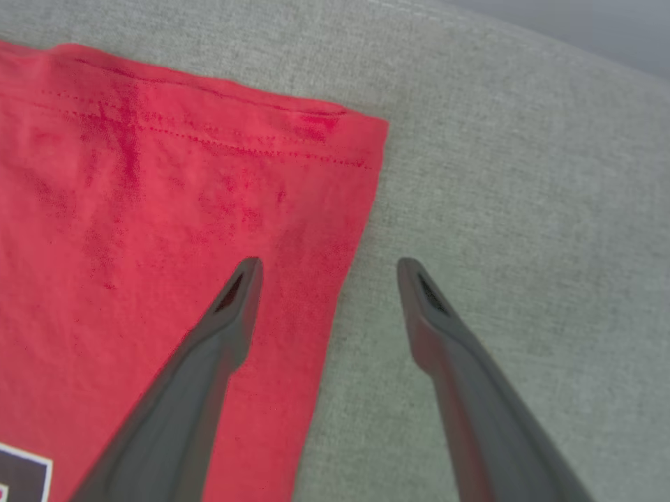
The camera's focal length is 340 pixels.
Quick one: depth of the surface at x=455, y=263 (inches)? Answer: About 6.1 inches
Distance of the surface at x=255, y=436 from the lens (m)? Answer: About 0.140 meters
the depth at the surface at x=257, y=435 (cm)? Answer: About 14.0 centimeters
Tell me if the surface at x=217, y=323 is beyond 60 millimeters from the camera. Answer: Yes
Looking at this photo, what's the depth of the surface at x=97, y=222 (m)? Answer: About 0.135 meters
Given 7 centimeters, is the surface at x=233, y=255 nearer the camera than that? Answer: No
